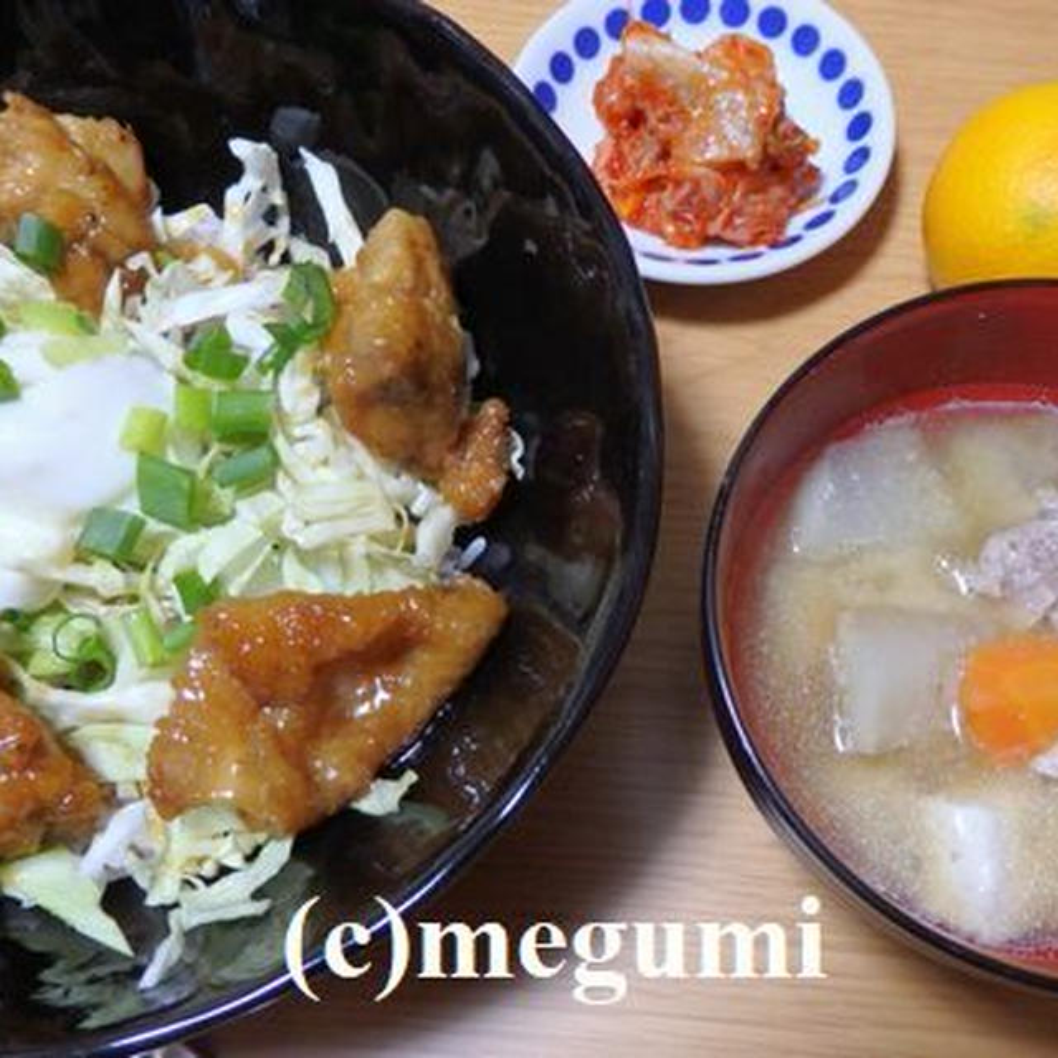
The glazed chicken with sauce at (311, 696) and the red kimchi sauce at (701, 141): which one is nearer to the camera? Of the glazed chicken with sauce at (311, 696) and the red kimchi sauce at (701, 141), the camera is closer to the glazed chicken with sauce.
The surface at (511, 695) and the surface at (754, 230): which one is nearer to the camera? Of the surface at (511, 695) and the surface at (754, 230), the camera is closer to the surface at (511, 695).
How far does the chopped green onion at (303, 328) lie from the point of view of this shot, in m? Seen from the camera, the chopped green onion at (303, 328) lies at a depth of 0.401 m.
Give me the depth of the daikon radish chunk at (873, 496). In m, please. The daikon radish chunk at (873, 496) lies at roughly 0.403 m from the camera.
What's the depth of the surface at (867, 405) in this frame, in m? The scene depth at the surface at (867, 405) is 0.407 m.
depth from camera for the surface at (744, 592)
In m, please. The camera's distance to the surface at (744, 592) comes out to 0.394 m.
